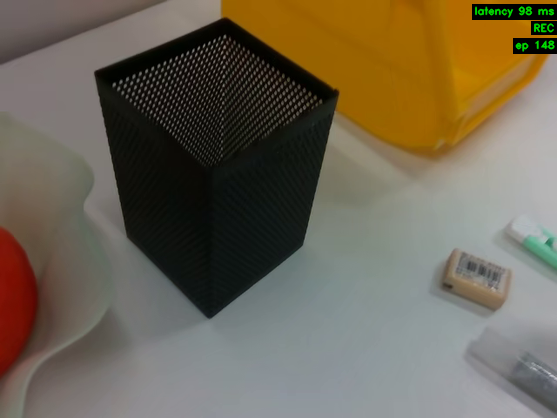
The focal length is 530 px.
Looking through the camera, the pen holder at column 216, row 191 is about 19.6 cm away.
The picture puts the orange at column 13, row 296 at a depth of 22.7 cm.
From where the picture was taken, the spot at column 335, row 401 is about 24.9 cm away.
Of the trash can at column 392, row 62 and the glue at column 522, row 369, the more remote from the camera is the trash can.
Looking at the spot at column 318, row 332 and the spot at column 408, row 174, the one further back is the spot at column 408, row 174.
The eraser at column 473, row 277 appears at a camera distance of 28.6 cm.
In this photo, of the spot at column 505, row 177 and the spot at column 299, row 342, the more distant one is the spot at column 505, row 177.
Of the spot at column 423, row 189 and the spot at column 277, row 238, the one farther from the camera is the spot at column 423, row 189.
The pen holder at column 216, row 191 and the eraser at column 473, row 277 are 16.2 cm apart.
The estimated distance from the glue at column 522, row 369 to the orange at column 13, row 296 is 23.9 cm.
